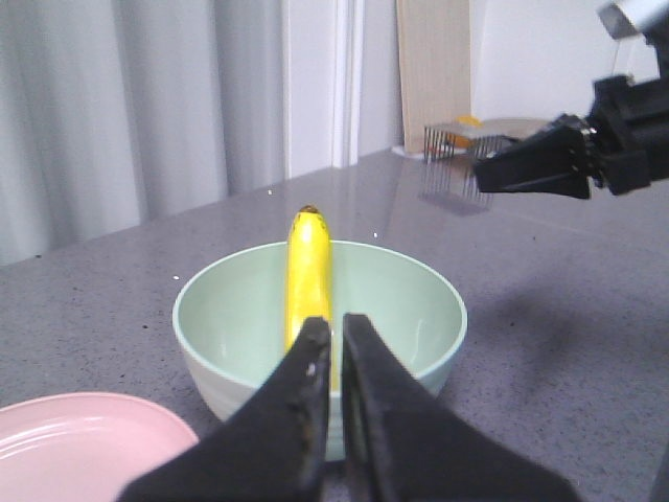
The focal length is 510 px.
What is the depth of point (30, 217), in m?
0.620
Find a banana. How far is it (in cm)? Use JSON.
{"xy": [308, 271], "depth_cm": 41.1}
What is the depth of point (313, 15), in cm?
83.7
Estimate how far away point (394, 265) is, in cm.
41.9
